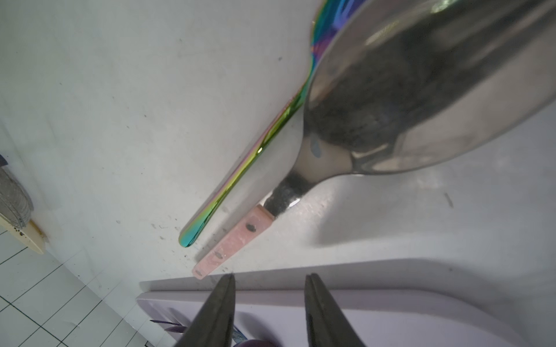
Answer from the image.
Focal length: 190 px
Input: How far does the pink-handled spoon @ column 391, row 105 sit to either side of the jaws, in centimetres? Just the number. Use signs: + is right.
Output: 3.5
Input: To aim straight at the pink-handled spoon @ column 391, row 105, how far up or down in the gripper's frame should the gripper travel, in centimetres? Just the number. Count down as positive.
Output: -7.9
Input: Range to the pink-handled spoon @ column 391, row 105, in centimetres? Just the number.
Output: 5.9
